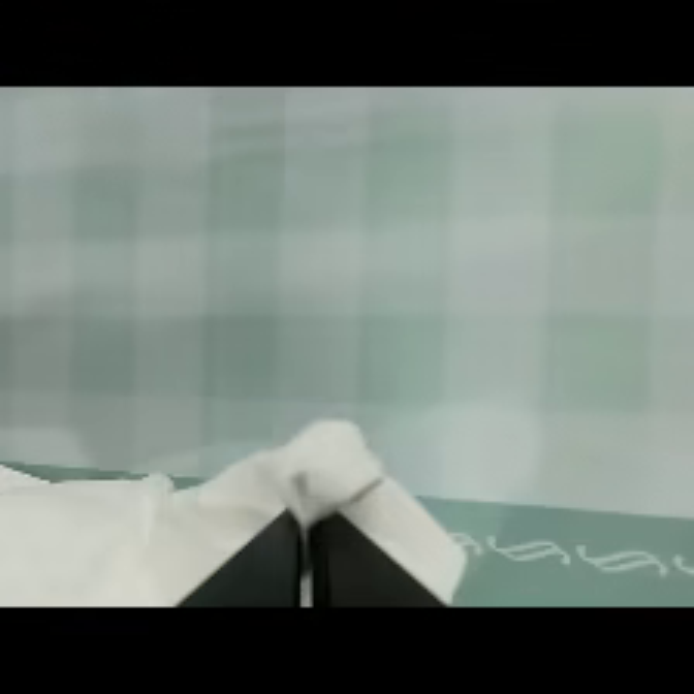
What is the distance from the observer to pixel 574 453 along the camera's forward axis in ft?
0.946

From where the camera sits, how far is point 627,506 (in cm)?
28.1

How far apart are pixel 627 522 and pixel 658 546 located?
0.014 metres

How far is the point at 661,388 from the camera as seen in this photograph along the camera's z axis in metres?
0.277

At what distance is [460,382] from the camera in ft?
1.004

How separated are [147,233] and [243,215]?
0.054 meters

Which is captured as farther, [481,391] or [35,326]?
[35,326]

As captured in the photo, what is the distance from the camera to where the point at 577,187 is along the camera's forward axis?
288 millimetres

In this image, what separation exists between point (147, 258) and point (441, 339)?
156mm

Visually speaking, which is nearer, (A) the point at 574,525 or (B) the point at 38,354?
(A) the point at 574,525

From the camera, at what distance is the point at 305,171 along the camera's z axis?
1.085ft

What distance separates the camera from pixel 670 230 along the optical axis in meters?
0.276

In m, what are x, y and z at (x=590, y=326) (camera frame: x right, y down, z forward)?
(0.116, -0.024, 0.286)

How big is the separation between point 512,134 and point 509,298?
69 millimetres

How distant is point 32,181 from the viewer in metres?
0.387

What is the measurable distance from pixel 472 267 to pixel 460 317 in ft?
0.071

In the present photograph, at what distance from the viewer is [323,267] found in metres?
0.328

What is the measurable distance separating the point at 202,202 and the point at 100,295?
0.246 feet

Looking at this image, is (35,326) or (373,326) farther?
(35,326)

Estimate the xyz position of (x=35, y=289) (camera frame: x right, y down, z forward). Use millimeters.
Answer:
(-145, -53, 388)

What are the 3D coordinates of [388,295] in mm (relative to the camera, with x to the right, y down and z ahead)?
(39, -41, 317)
